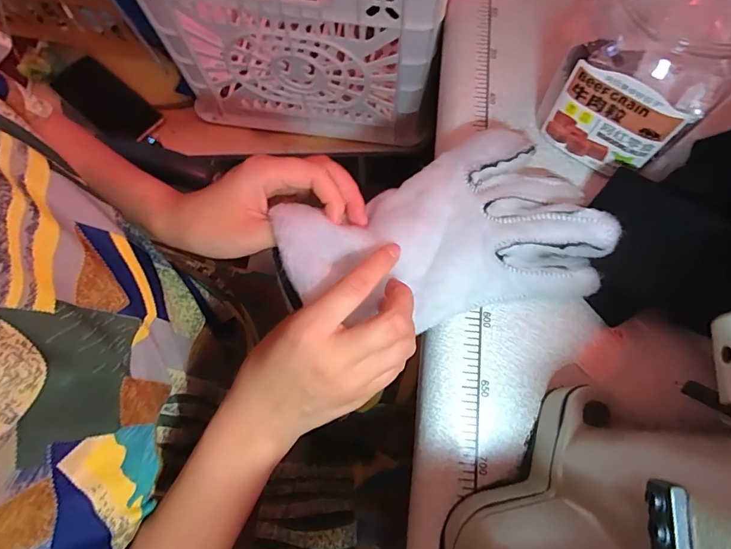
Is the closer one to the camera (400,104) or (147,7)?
(147,7)

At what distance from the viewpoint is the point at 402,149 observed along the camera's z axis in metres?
0.612

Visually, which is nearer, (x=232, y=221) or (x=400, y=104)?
(x=232, y=221)

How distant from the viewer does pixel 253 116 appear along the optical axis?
2.021 ft

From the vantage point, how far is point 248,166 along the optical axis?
0.282 metres

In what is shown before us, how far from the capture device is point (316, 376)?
25.2 cm

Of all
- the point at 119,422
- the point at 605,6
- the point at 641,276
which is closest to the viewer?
the point at 119,422

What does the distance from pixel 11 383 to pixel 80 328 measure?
0.049m

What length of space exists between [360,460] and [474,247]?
0.309 meters

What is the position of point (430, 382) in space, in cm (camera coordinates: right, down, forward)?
(5.0, 8.0, 32.1)

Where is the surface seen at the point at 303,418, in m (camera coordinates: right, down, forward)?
(-0.037, 0.088, 0.271)

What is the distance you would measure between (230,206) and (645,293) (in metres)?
0.298

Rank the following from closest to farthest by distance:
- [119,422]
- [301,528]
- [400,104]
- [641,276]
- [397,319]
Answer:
[397,319] < [119,422] < [641,276] < [301,528] < [400,104]

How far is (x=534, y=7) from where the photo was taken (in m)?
0.400

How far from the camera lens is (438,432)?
30.5cm

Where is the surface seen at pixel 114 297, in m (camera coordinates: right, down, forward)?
(-0.157, 0.014, 0.282)

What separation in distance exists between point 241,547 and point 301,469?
8.6 centimetres

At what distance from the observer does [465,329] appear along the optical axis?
321 mm

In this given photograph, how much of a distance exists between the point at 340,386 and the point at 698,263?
0.854 feet

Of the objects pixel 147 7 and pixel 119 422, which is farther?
pixel 147 7

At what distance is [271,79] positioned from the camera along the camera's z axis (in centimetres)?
53.9

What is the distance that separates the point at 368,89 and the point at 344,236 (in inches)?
12.57

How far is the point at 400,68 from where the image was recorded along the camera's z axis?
0.481 m
